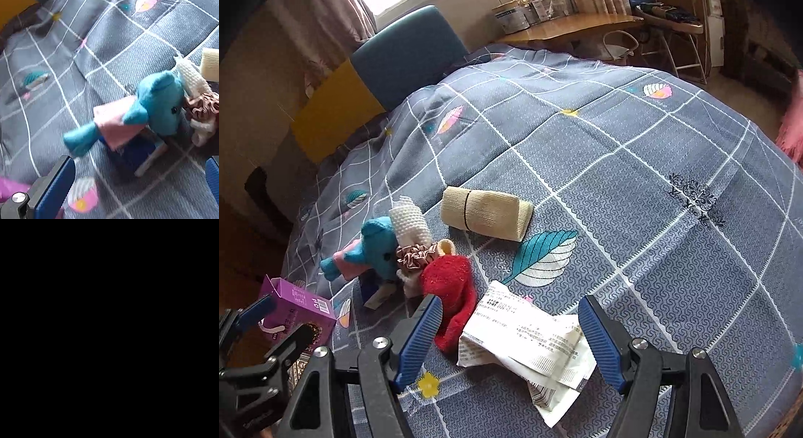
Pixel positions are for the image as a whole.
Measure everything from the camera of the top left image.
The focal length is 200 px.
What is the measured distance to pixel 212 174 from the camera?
0.098 meters

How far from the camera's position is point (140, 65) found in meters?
0.316

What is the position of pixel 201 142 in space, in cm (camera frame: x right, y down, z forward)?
(10.5, 4.0, 20.4)

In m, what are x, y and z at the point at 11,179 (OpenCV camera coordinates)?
(-0.199, 0.136, 0.334)

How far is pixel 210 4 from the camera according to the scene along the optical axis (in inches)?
11.95

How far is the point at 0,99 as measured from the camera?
1.480 feet

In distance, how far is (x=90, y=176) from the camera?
26.7 cm

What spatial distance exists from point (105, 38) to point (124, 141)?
9.00 inches

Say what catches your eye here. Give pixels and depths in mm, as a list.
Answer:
- bed quilt (207, 14): 297 mm
- brown scrunchie (203, 107): 197 mm
- blue plush elephant (160, 103): 203 mm

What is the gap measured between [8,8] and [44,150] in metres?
0.632

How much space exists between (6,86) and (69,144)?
0.355 metres

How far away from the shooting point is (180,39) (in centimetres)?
29.9

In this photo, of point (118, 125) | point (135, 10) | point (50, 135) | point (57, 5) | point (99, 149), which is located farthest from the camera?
point (57, 5)

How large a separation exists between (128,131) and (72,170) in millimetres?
107

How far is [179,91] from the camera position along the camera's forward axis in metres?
0.208

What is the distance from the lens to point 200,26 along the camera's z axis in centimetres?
29.6

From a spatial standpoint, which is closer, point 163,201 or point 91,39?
point 163,201

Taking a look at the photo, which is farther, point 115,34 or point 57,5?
point 57,5
